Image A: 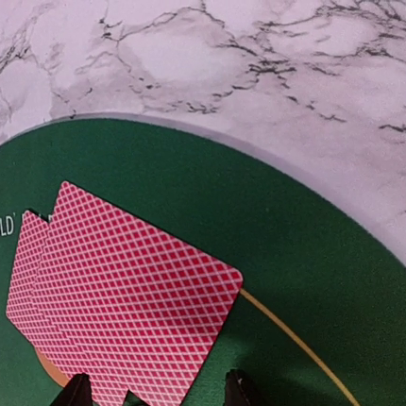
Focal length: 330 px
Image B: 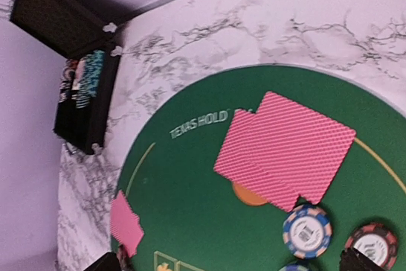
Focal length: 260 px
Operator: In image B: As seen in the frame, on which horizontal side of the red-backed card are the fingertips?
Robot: left
